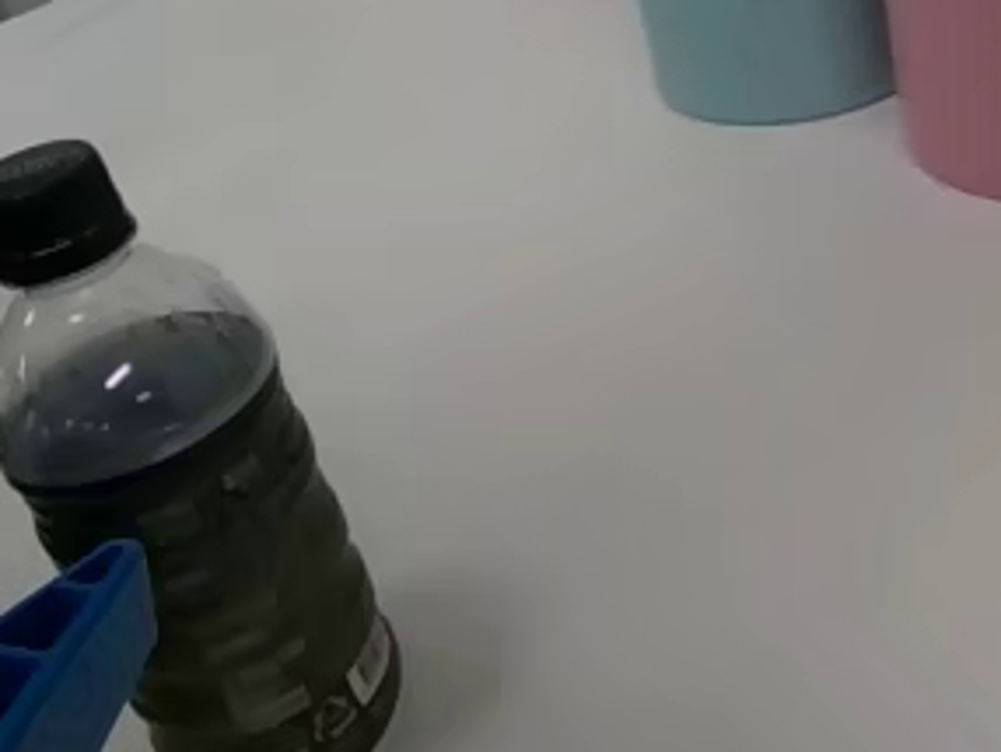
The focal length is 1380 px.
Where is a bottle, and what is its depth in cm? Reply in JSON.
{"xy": [180, 491], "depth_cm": 31.5}
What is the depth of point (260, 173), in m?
0.735
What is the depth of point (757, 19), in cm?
64.1
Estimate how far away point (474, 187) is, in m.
0.669
